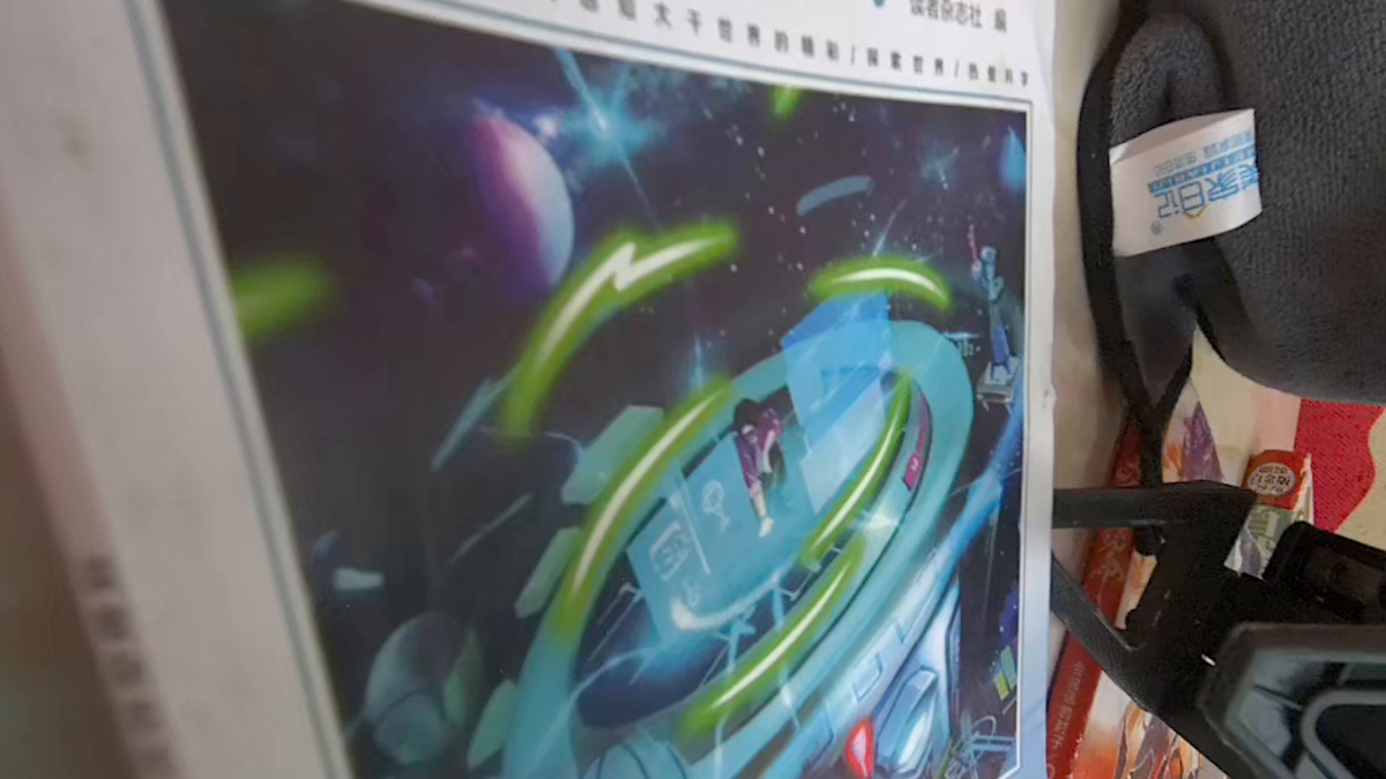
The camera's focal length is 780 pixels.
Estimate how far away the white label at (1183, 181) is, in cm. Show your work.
True size ≈ 3.0 cm
Edge pixels: (1170, 124), (1196, 238)
Size in pixels = √((1196 − 1170)² + (238 − 124)²) = 117 px
Depth = focal length × true size ÷ size in pixels = 780 × 3.0 ÷ 117 = 20.0 cm
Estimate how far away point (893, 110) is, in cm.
12.8
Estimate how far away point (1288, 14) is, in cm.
19.4
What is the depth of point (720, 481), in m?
0.112
